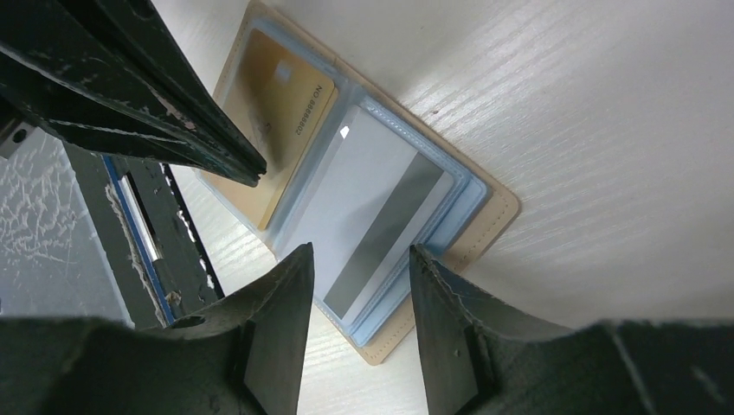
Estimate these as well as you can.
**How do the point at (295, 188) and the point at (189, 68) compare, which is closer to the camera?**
The point at (189, 68).

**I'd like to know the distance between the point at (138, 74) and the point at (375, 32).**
Approx. 90 mm.

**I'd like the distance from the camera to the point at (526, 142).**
Approx. 130 mm.

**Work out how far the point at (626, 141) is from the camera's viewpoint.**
Approx. 115 mm.

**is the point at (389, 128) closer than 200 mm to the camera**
Yep.

